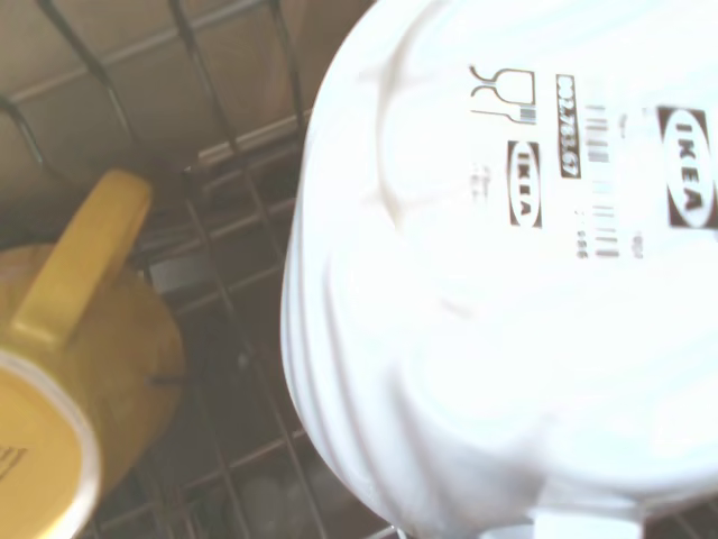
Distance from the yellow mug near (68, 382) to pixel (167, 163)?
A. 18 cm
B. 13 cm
B. 13 cm
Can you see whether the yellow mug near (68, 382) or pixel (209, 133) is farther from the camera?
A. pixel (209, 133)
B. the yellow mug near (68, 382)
A. pixel (209, 133)
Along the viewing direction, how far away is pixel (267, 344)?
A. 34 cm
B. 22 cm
A. 34 cm
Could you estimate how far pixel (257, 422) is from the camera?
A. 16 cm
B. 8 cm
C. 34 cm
C. 34 cm
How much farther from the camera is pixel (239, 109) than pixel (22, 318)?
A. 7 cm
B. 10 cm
A. 7 cm
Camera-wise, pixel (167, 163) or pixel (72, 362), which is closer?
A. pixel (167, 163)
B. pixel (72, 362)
B. pixel (72, 362)
